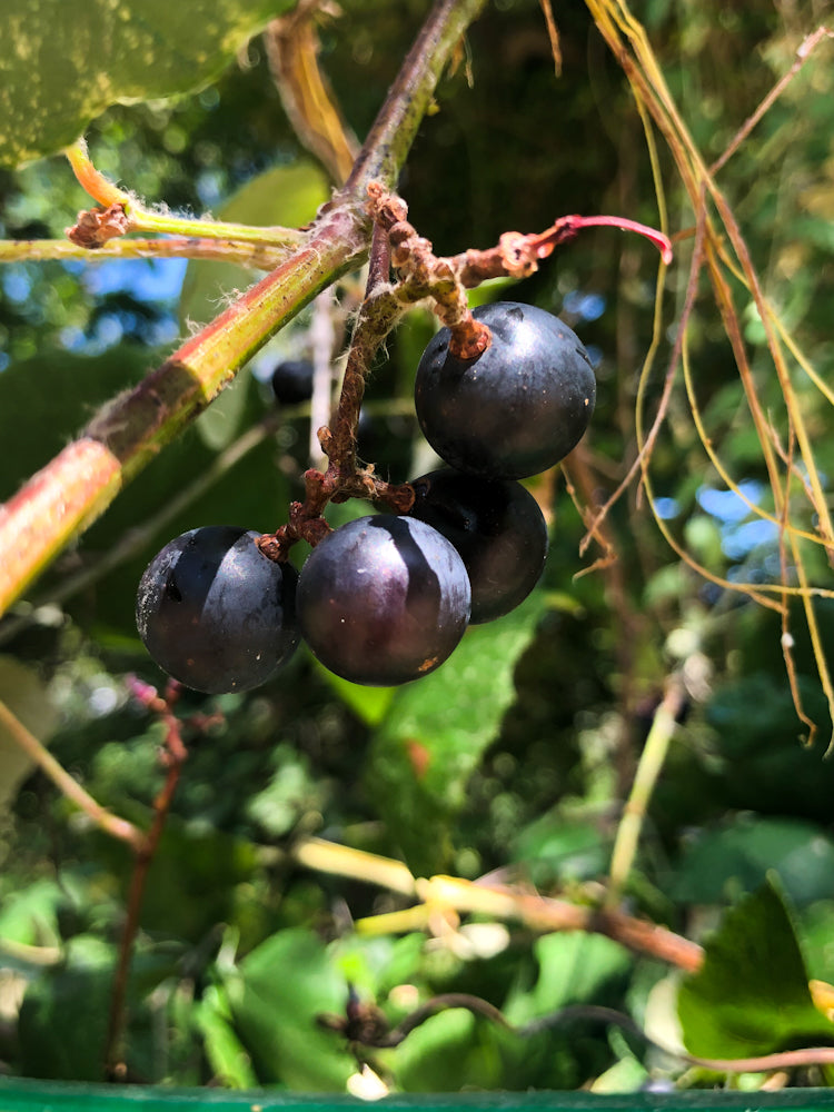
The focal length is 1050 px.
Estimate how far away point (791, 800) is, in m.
0.223
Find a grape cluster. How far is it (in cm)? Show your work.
Pixel: (390, 558)
Edge pixels: (187, 685), (594, 381)
Apparent span = √((594 − 187)² + (685 − 381)²) = 508 px
True span ≈ 5.0 cm
Depth = focal length × true span ÷ apparent span = 1050 × 5.0 ÷ 508 = 10.3 cm
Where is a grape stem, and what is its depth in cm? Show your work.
Pixel: (381, 324)
Edge pixels: (261, 550), (562, 217)
Apparent span = √((562 − 261)² + (550 − 217)²) = 449 px
True span ≈ 4.3 cm
Depth = focal length × true span ÷ apparent span = 1050 × 4.3 ÷ 449 = 10.1 cm
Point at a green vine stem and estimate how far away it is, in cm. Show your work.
Pixel: (489, 904)
Edge pixels: (293, 854), (703, 951)
Apparent span = √((703 − 293)² + (951 − 854)²) = 421 px
True span ≈ 8.6 cm
Depth = focal length × true span ÷ apparent span = 1050 × 8.6 ÷ 421 = 21.4 cm
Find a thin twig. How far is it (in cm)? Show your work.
Pixel: (141, 866)
Edge pixels: (108, 1076), (175, 683)
Apparent span = √((175 − 108)² + (1076 − 683)²) = 399 px
True span ≈ 6.3 cm
Depth = focal length × true span ÷ apparent span = 1050 × 6.3 ÷ 399 = 16.6 cm
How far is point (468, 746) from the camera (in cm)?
17.3
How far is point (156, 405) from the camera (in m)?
0.092
